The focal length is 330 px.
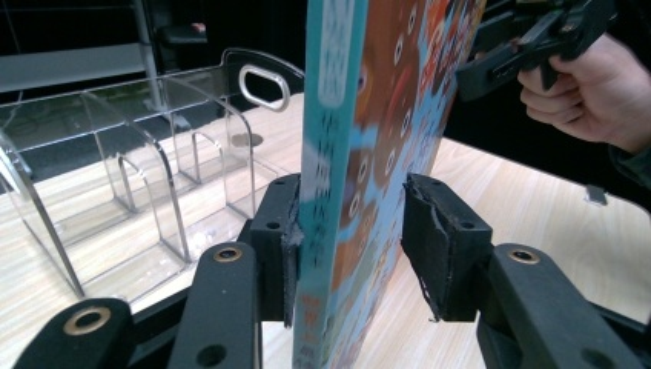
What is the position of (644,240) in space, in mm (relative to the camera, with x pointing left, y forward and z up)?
(-379, 394, -67)

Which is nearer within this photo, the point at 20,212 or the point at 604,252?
the point at 20,212

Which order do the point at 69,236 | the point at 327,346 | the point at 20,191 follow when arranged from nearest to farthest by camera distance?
the point at 327,346, the point at 20,191, the point at 69,236

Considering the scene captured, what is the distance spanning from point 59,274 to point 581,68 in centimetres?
44.8

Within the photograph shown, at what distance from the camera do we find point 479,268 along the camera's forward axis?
0.068 m

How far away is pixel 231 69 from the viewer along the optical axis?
0.402 meters

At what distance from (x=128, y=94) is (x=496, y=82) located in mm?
330

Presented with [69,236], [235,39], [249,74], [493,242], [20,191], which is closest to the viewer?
[20,191]

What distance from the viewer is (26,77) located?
4.921 ft

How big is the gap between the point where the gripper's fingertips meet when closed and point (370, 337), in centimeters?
18.9

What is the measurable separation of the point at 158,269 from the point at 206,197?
0.359ft

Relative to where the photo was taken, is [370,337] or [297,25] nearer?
[370,337]

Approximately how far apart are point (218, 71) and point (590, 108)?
1.237 ft

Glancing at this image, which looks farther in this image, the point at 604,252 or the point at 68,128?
the point at 604,252

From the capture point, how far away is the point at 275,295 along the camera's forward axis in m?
0.079

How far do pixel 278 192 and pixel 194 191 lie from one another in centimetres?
33.4

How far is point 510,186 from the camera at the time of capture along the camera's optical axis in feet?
1.545

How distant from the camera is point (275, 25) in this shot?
1.461 meters

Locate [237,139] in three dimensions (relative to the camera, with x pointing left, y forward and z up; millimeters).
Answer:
(85, 320, 44)

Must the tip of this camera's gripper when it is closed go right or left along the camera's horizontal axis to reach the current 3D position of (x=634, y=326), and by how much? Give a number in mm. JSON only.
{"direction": "right", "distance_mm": 44}

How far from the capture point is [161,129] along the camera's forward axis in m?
0.485

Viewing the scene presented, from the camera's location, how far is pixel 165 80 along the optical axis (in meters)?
0.350

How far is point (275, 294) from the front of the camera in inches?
3.12

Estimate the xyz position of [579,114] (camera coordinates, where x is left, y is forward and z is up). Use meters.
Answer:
(-0.219, 0.284, 0.060)

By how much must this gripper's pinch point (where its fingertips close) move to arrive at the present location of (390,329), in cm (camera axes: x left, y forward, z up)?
(-4.4, 15.7, -11.1)

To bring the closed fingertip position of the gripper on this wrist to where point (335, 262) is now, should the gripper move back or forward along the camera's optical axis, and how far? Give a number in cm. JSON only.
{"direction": "back", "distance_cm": 3.6}

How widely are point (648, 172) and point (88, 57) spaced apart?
6.912ft
